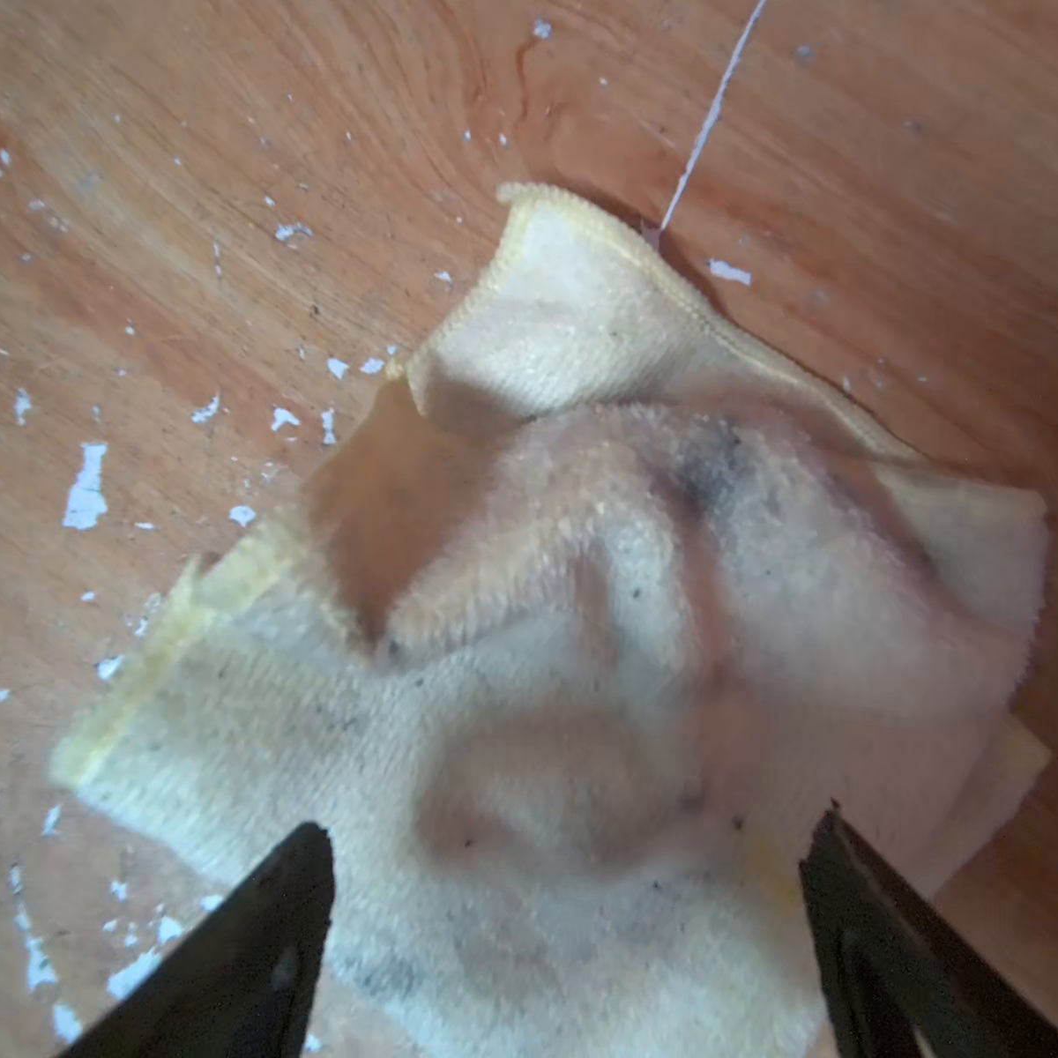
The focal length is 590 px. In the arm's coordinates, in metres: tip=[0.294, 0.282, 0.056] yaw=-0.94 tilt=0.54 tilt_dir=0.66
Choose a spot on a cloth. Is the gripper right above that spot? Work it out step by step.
Cloth: pixel (622, 611)
Going straight down, the gripper lands at: (578, 796)
Gap right in the image: about 0.008 m
Gap up in the image: about 0.035 m
Image right, in the arm's axes = (cos(yaw), sin(yaw)) = (cos(-0.94), sin(-0.94)) = (0.590, -0.808)
Image up, in the arm's axes = (-sin(yaw), cos(yaw)) = (0.808, 0.590)
Move = gap right * image right + gap up * image up = 0.008 * (0.590, -0.808) + 0.035 * (0.808, 0.590) = (0.033, 0.014) m
New position = tip + move = (0.294, 0.282) + (0.033, 0.014) = (0.327, 0.296) m
Length of the move = sqrt(0.033^2 + 0.014^2) = 0.036 m
Lined up (within 0.02 m)? 0.036 >= 0.02, so no
